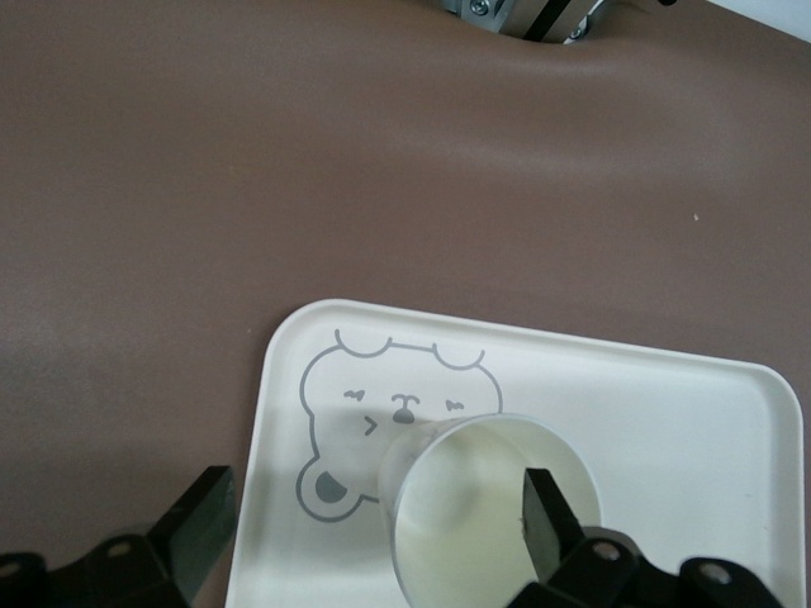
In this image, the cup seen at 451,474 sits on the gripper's right.
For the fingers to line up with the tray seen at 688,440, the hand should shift 17 cm right.
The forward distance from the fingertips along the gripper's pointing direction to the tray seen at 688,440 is 11 cm.
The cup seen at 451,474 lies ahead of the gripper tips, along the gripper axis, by 8 cm.
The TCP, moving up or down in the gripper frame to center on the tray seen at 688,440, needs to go 2 cm down.
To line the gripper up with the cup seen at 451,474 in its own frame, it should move 3 cm right and 3 cm down.
